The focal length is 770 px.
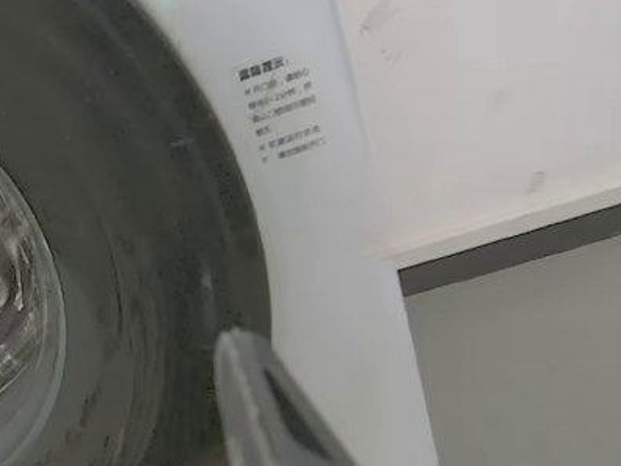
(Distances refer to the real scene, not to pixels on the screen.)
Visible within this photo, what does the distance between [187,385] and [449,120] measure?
710mm

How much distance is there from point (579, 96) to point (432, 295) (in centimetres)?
28.6

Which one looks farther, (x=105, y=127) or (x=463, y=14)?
(x=463, y=14)

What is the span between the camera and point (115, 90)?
1.015 ft

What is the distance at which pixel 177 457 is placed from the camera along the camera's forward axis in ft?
1.310

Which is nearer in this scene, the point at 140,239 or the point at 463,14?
the point at 140,239

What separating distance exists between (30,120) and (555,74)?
81.0cm

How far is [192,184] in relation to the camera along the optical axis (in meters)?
0.328

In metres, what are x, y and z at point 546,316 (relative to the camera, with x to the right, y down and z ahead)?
(0.262, 0.100, 1.028)

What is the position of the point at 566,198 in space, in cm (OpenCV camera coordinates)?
(29.7, -3.8, 110.1)

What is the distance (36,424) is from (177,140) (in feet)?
0.656

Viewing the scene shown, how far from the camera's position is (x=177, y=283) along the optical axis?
1.152 feet

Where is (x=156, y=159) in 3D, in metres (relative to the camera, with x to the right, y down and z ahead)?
(-0.063, -0.032, 0.324)

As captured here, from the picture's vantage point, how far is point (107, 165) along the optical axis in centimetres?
32.9

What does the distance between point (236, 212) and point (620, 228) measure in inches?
35.48

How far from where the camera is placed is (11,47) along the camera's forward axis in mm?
302

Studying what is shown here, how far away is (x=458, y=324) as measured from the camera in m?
1.055

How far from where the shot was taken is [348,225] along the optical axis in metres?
0.397

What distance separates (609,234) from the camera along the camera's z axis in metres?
1.141

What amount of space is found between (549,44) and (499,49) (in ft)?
0.175
